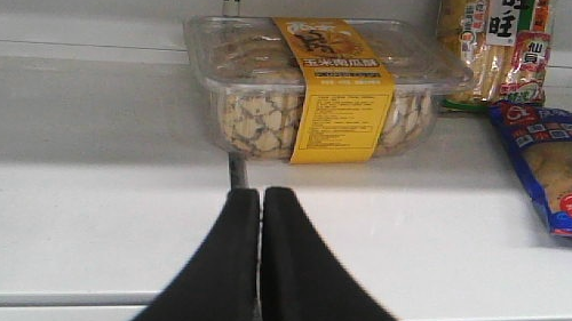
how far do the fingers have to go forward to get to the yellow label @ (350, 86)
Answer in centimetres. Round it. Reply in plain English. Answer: Along the tool axis, the yellow label @ (350, 86) sits beyond the tool tip by 32 centimetres.
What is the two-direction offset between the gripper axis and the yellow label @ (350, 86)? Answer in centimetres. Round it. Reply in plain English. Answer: The alignment correction needed for the yellow label @ (350, 86) in the gripper frame is 7 centimetres to the right and 9 centimetres down.
